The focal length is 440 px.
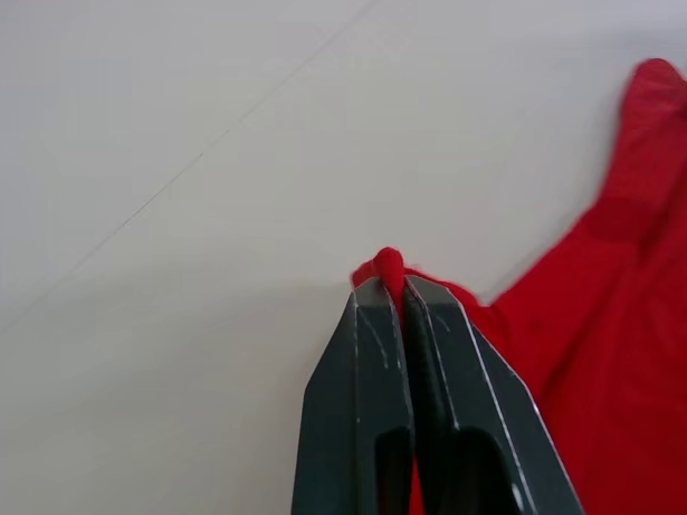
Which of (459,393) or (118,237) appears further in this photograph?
(118,237)

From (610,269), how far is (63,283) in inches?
9.40

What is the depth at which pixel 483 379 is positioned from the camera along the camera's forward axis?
0.061 meters

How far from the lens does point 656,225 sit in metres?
0.194

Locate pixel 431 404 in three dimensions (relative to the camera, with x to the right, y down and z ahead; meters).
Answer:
(0.012, 0.020, 0.061)

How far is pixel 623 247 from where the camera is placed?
0.186 meters

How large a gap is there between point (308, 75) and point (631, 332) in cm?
25.1

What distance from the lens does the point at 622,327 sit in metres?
0.162

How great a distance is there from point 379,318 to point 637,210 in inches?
7.18

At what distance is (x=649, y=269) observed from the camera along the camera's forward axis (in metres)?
0.178

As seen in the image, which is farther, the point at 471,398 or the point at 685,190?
the point at 685,190

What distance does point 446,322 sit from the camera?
7.0cm

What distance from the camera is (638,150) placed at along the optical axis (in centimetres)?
21.9

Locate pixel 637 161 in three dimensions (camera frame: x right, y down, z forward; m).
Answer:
(0.146, -0.048, 0.215)

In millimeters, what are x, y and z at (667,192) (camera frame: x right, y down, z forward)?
(151, -30, 200)

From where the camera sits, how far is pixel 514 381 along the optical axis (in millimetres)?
62

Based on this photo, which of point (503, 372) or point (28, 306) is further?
point (28, 306)

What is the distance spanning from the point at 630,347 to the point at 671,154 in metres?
0.118

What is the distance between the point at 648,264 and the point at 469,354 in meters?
0.158

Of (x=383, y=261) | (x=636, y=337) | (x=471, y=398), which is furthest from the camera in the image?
(x=636, y=337)

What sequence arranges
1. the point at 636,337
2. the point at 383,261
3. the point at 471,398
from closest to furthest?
the point at 471,398, the point at 383,261, the point at 636,337

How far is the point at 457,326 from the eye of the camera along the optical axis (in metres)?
0.069

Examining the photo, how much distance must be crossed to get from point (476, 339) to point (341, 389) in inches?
0.89
